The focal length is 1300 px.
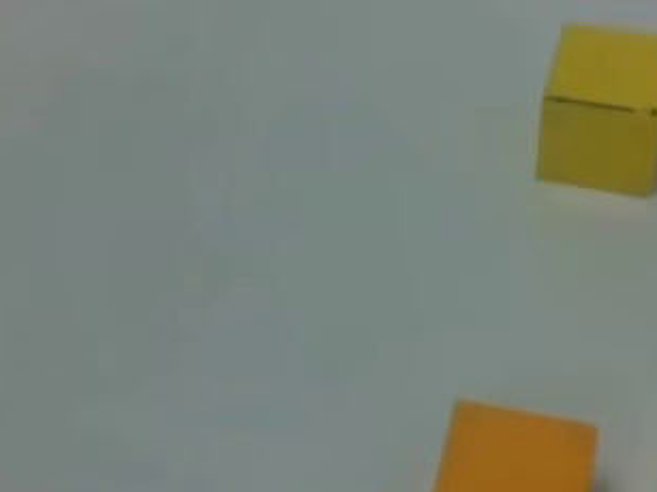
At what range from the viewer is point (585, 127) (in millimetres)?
445

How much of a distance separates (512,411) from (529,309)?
0.259 feet

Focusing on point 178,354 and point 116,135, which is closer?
point 178,354

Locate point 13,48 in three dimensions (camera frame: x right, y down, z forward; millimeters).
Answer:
(-128, -80, 531)

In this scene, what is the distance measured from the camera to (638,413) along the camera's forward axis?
0.408 metres

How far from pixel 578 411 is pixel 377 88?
0.160 meters

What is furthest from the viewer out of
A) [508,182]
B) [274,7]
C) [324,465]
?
[274,7]

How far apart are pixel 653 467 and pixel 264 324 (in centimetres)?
13.3

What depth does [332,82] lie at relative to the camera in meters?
0.510

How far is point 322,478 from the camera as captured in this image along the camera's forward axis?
397 millimetres

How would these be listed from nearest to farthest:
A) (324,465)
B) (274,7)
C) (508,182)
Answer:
(324,465) → (508,182) → (274,7)

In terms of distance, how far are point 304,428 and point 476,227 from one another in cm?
10.1

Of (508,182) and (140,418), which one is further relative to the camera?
(508,182)

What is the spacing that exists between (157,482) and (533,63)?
226 mm

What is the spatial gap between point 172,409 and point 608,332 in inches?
5.68

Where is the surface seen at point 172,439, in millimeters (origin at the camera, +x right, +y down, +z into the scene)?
(-49, 61, 408)

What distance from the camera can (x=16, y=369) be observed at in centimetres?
42.8

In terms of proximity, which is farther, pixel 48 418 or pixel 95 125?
pixel 95 125

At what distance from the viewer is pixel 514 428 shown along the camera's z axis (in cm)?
36.0

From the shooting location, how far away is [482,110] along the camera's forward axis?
1.629 ft

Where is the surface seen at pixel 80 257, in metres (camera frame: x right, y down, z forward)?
(-0.088, 0.004, 0.458)

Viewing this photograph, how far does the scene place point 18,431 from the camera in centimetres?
41.3

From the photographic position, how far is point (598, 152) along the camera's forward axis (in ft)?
1.483
